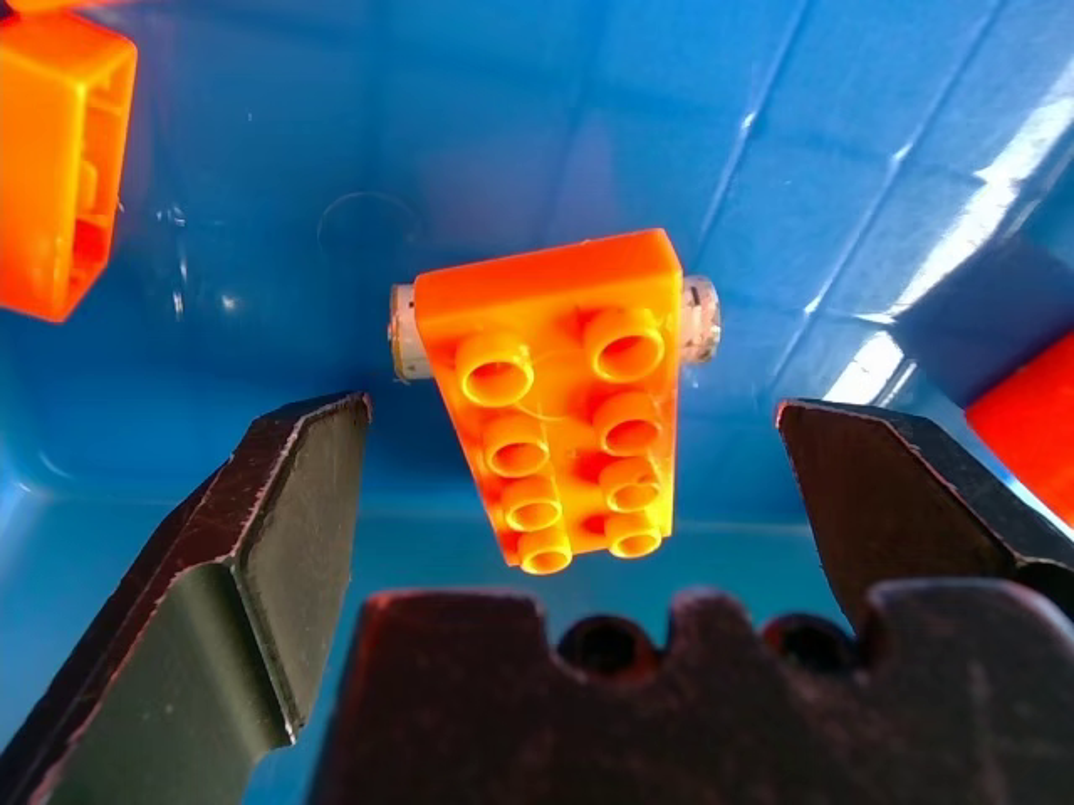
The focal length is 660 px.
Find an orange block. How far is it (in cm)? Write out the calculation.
Position in the image: (561, 394)
Edges: (457, 429), (678, 386)
Apparent size = √((678 − 457)² + (429 − 386)²) = 225 px
Physical size ≈ 3.2 cm
Depth = focal length × physical size / apparent size = 660 × 3.2 / 225 = 9.4 cm
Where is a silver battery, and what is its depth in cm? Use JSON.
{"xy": [401, 331], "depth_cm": 8.8}
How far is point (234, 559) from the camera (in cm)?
6.2
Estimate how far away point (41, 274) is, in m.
0.08
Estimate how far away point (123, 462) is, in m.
0.12
